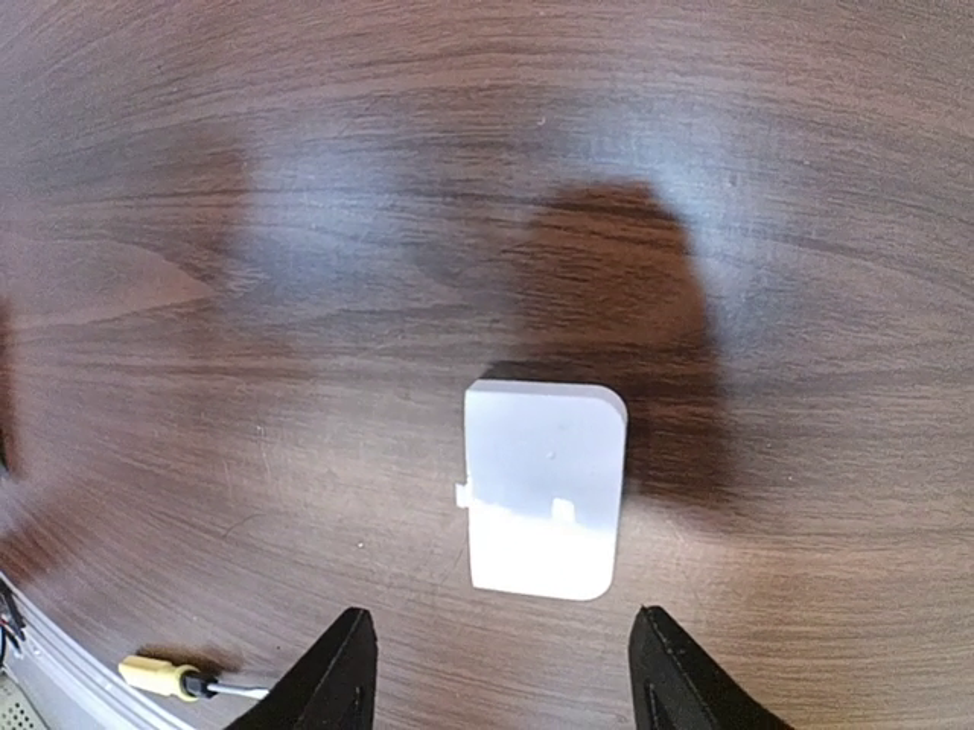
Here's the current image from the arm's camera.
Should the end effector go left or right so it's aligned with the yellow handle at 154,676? Left.
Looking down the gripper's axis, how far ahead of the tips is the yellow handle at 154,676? 1.9 in.
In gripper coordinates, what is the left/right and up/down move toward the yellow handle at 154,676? 7.1 in left, 5.6 in down.
